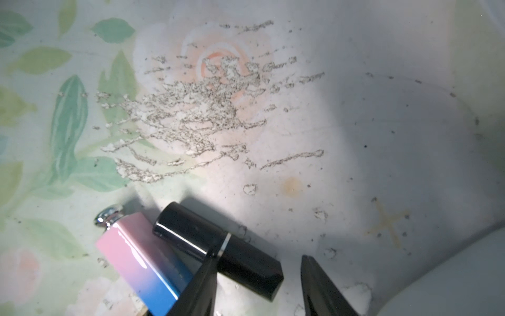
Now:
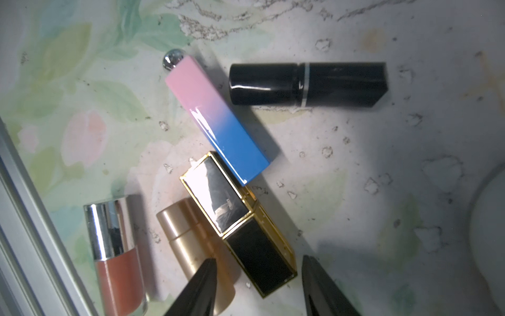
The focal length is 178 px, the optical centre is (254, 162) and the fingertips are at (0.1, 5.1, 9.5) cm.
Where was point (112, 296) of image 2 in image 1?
out of view
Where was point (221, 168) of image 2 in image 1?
out of view
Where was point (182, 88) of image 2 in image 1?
[112, 253]
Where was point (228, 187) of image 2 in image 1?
out of view
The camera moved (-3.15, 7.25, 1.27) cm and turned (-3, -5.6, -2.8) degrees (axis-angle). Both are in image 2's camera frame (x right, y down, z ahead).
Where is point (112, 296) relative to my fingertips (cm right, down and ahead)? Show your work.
In image 1: out of view, so can't triangulate
Depth: about 10.7 cm
Right of the camera: about -8.6 cm
Down from the camera: about 7.5 cm
Offset = (right, down, depth) - fingertips = (-8.6, 7.5, 10.7) - (0.1, 5.1, 9.5) = (-8.7, 2.4, 1.2) cm
Between the fingers? no
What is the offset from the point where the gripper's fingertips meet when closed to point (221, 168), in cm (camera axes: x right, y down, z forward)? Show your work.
In image 1: out of view, so can't triangulate
Depth: about 9.2 cm
Right of the camera = (x - centre x) * depth / focal length = (221 - 254) * 9.2 / 178 = -1.7 cm
Down from the camera = (y - centre y) * depth / focal length = (168 - 162) * 9.2 / 178 = 0.3 cm
Offset = (right, down, depth) - fingertips = (-1.7, 0.3, 9.2) - (0.1, 5.1, 9.5) = (-1.8, -4.8, -0.3) cm
Between the fingers? no
